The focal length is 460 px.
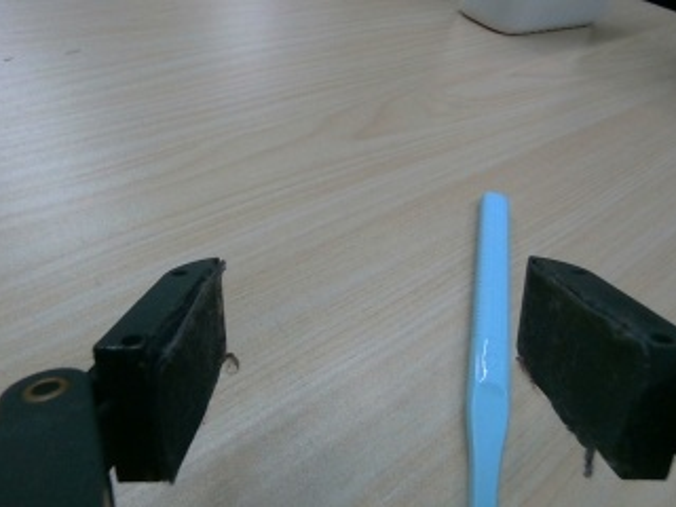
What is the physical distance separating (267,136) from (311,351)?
0.121 metres

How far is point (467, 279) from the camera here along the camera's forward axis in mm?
173

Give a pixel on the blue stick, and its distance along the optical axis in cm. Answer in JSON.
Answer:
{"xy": [489, 339], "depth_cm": 15.0}

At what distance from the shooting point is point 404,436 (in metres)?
0.126

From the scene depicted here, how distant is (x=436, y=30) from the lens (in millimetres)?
370

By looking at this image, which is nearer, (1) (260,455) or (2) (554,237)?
(1) (260,455)

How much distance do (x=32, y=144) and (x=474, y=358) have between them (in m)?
0.194

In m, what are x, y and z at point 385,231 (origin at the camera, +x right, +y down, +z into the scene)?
(0.019, -0.009, 0.185)

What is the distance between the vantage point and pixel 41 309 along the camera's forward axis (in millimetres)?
136

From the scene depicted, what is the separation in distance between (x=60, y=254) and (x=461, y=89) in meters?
0.248

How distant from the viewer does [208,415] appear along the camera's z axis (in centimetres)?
12.2

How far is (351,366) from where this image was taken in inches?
5.48

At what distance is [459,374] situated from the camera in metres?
0.143

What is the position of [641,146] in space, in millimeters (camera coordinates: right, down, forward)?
(184, -65, 276)

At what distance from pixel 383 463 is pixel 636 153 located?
0.250 metres

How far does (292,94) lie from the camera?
25.5 cm

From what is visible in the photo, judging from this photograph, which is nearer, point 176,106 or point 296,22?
point 176,106

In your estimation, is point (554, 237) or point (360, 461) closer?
point (360, 461)
